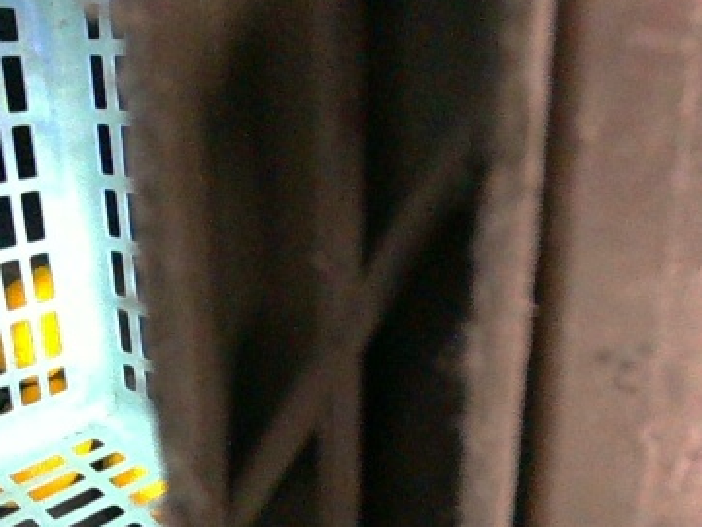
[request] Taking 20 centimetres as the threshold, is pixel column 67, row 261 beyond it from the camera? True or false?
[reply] true
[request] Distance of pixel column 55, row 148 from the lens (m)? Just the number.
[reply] 0.327
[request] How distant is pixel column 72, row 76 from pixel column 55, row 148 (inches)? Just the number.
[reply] 1.2
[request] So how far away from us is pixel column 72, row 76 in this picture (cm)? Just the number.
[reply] 31.7
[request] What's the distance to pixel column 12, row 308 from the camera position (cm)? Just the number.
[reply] 33.3
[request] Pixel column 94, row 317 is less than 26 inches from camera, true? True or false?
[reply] true
